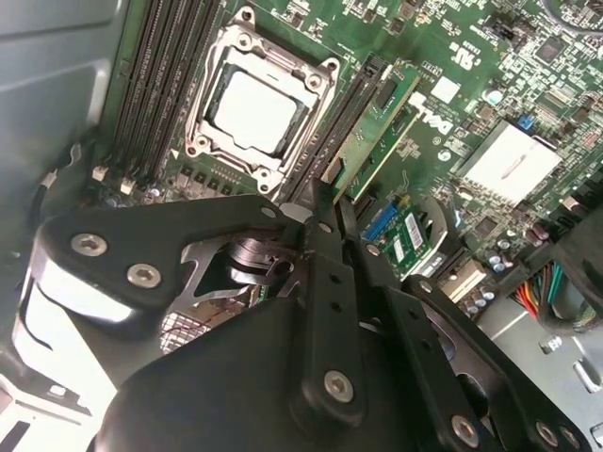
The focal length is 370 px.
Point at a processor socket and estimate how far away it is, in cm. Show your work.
Position in the image: (262, 101)
Edge pixels: (224, 162), (284, 49)
Apparent size = sqrt((284 - 224)^2 + (162 - 49)^2) = 128 px
Physical size ≈ 8.2 cm
Distance from the camera = focal length * physical size / apparent size = 370 * 8.2 / 128 = 23.7 cm
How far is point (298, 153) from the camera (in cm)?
24.7
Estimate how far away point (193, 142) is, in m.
0.249
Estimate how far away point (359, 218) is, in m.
0.268
